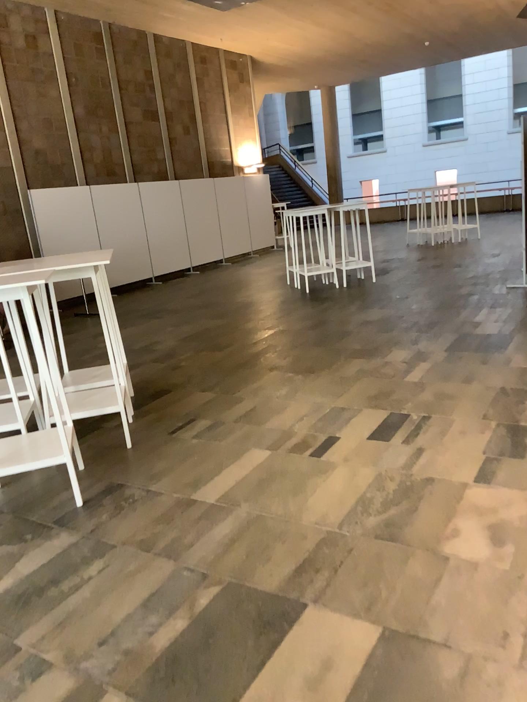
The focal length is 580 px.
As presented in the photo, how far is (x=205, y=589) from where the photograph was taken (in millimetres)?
2246

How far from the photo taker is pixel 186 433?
12.4 ft

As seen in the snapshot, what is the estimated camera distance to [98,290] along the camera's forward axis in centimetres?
370

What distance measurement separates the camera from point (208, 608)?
2141 mm

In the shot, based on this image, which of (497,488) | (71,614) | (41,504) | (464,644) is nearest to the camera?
(464,644)

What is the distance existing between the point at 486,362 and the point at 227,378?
2011 mm

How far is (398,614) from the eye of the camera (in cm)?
201

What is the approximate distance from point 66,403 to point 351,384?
2.04 m

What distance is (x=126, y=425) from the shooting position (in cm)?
385

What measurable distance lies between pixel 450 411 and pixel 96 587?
231 cm

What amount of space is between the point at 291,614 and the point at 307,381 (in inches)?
101

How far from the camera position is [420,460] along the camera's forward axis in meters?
3.06

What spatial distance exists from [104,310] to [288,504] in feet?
5.78

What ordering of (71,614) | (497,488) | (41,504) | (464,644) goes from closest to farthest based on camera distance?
(464,644), (71,614), (497,488), (41,504)

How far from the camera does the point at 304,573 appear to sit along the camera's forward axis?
2.27 m

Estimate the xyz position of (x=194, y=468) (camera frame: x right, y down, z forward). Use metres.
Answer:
(-0.38, 0.71, 3.28)

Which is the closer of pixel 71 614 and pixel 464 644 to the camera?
pixel 464 644

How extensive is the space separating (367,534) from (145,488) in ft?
4.11

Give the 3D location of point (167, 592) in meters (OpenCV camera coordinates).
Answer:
(-0.37, 0.96, 2.25)

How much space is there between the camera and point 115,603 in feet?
7.29

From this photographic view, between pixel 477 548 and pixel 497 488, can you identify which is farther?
pixel 497 488

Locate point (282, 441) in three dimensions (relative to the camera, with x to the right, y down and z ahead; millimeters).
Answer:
(123, 591, 3506)
